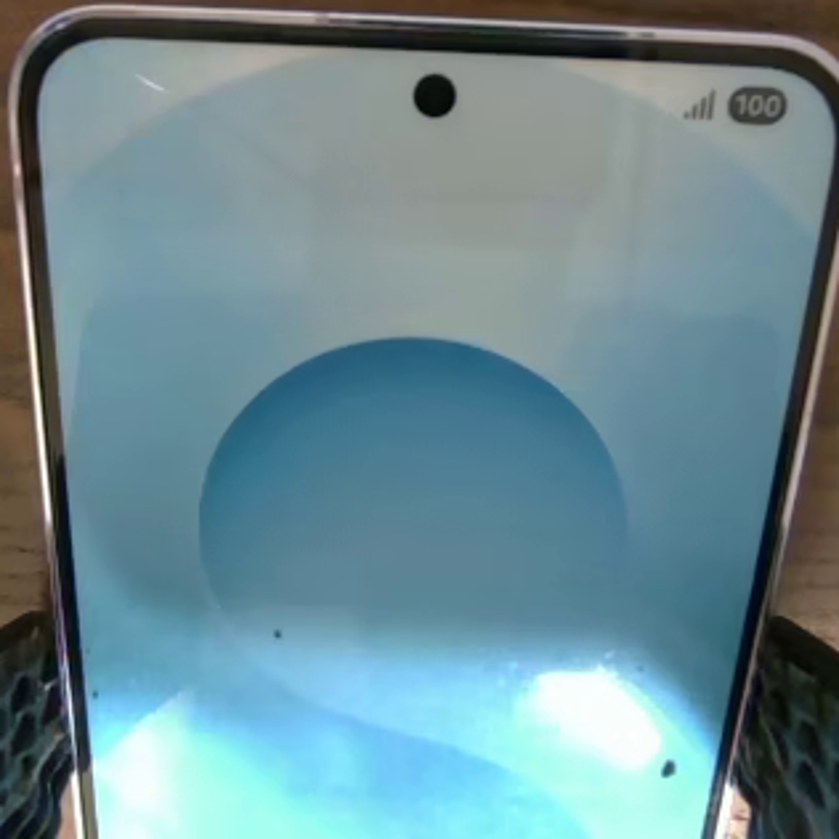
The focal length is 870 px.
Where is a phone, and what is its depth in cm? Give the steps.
Position in the image: (434, 245)
Endpoints: (38, 423), (805, 423)
Apparent size = 805 - 38 = 767 px
Physical size ~ 7.1 cm
Depth = focal length * physical size / apparent size = 870 * 7.1 / 767 = 8.1 cm
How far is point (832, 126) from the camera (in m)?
0.071
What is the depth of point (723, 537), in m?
0.082
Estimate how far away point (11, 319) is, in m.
0.084
